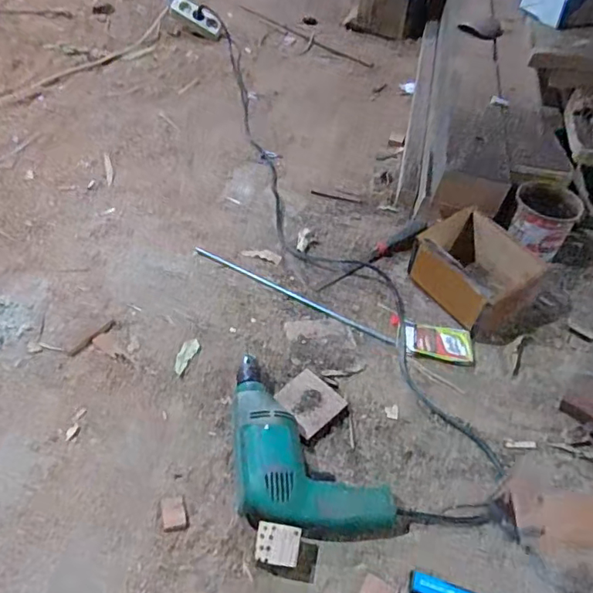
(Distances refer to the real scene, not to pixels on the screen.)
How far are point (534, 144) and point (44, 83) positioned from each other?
128.1 centimetres

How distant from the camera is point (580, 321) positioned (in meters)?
0.882

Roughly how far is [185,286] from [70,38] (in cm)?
120.1

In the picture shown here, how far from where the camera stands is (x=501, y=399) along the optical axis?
29.69 inches

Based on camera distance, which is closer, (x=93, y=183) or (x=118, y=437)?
(x=118, y=437)

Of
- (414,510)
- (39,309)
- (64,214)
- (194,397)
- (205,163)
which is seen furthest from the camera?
(205,163)

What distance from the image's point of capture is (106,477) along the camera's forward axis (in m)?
0.643

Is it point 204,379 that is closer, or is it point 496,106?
point 204,379

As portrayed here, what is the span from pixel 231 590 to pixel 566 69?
1154mm

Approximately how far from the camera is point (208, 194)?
1101mm

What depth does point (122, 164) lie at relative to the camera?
3.950 ft

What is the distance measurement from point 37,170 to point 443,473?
1064mm

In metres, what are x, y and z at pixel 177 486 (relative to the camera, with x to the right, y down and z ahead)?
(-0.146, 0.234, 0.635)

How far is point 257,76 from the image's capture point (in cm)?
156.6

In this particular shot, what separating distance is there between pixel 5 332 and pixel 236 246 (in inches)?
16.05

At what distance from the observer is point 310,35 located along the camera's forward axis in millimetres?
1778

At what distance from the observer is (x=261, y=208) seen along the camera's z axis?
3.443 feet

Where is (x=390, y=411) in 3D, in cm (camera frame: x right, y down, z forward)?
(13.2, 16.2, 72.5)

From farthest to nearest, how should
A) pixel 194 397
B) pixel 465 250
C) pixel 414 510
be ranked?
1. pixel 465 250
2. pixel 194 397
3. pixel 414 510

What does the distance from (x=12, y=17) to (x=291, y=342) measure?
1593 mm

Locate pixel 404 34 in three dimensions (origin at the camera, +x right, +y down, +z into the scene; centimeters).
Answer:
(36.4, -88.7, 174.0)

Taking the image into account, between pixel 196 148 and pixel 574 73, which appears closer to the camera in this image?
pixel 574 73

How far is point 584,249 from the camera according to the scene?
1012mm
